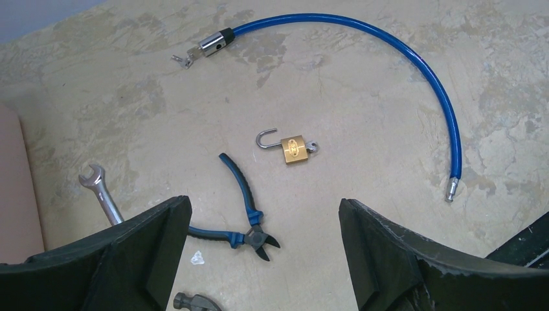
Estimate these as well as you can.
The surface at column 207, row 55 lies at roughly 46 centimeters from the camera.
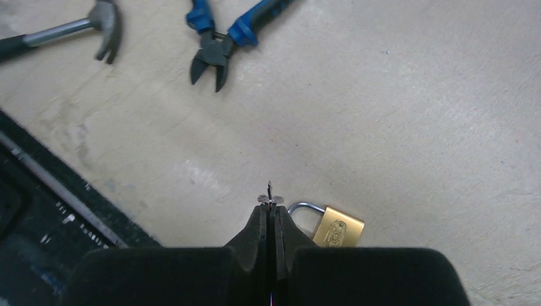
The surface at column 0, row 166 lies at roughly 25 centimeters from the camera.
